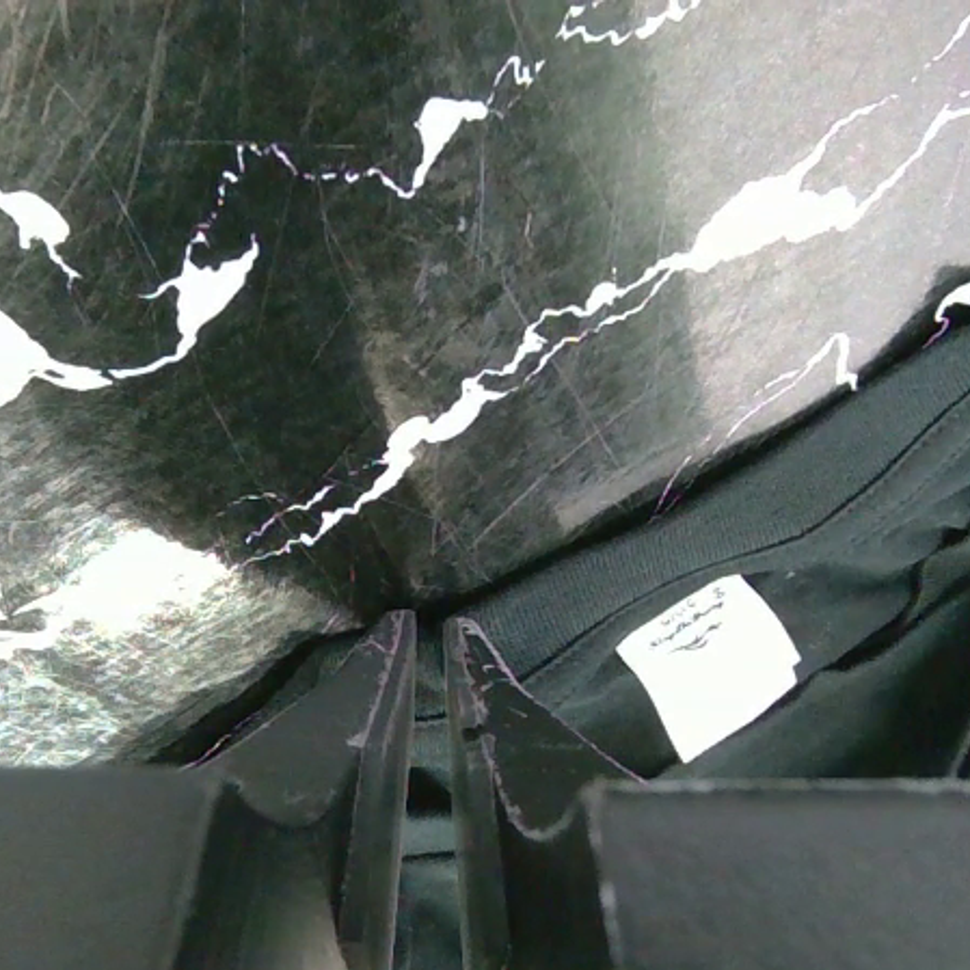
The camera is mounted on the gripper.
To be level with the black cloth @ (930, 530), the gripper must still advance 4 cm.
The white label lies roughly 6 cm from the fingertips.
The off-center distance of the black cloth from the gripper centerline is 11 cm right.
